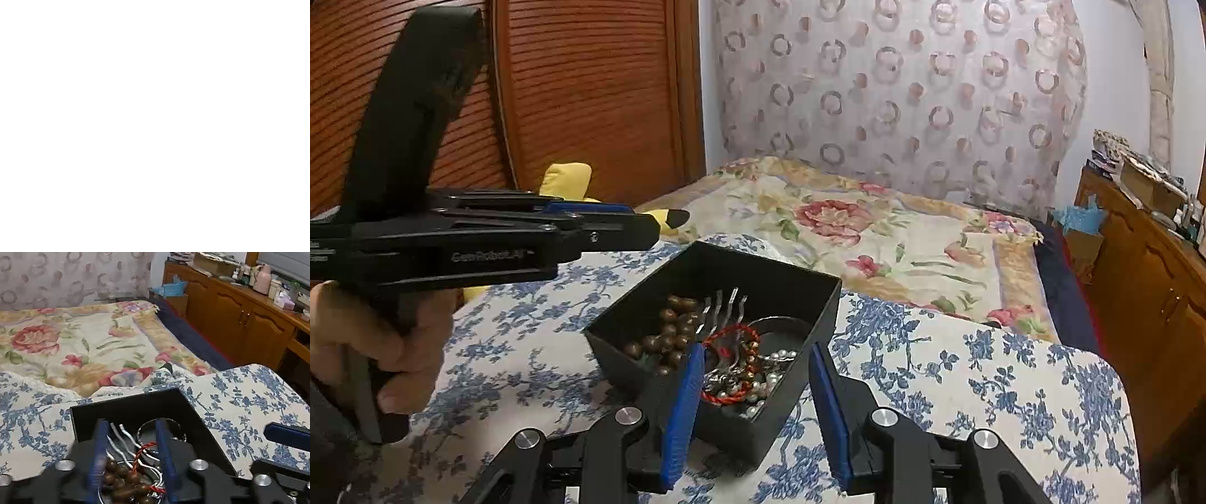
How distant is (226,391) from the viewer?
354 mm

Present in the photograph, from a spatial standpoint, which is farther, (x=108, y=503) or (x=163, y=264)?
(x=163, y=264)

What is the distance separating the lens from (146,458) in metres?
0.219

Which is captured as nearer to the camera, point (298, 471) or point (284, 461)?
point (298, 471)

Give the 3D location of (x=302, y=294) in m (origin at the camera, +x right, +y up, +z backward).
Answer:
(1.215, 0.647, -1.325)

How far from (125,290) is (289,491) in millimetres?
2160

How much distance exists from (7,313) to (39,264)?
75.1cm

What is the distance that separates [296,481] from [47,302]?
6.842 feet

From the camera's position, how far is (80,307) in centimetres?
124.2

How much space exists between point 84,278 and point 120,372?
1428 millimetres

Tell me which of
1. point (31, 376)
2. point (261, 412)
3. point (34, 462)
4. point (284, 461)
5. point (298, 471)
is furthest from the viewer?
point (31, 376)

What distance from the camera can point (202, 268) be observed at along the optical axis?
1.660 m

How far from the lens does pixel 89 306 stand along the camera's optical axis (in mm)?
1266

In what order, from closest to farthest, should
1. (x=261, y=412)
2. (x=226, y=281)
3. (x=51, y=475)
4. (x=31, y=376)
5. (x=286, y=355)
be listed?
(x=51, y=475) < (x=261, y=412) < (x=31, y=376) < (x=286, y=355) < (x=226, y=281)

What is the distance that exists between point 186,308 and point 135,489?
1.929 meters

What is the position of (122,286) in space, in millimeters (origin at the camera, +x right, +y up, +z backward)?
(-307, 913, -1968)

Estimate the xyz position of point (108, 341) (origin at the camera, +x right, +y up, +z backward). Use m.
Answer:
(-0.221, 0.173, -0.981)

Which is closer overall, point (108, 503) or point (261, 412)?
point (108, 503)

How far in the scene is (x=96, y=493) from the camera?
0.069 meters

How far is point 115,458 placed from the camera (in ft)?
0.687

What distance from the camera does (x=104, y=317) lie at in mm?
1177

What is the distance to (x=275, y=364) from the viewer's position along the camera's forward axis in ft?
4.128

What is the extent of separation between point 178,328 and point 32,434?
1059 millimetres
